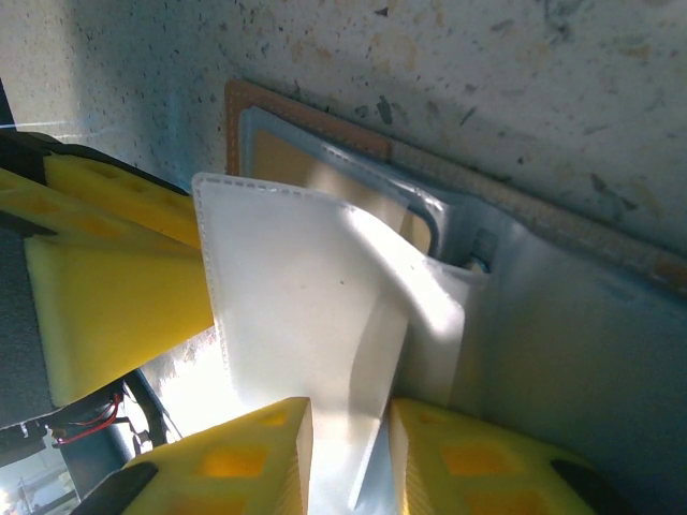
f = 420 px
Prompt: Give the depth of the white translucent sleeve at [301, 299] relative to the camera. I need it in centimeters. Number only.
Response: 10.0

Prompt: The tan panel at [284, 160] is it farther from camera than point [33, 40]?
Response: no

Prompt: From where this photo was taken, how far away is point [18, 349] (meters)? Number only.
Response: 0.077

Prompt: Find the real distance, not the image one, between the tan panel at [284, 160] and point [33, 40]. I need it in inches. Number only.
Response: 11.2

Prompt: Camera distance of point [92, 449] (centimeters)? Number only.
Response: 49.6

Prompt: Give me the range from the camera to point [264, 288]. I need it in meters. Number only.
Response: 0.106

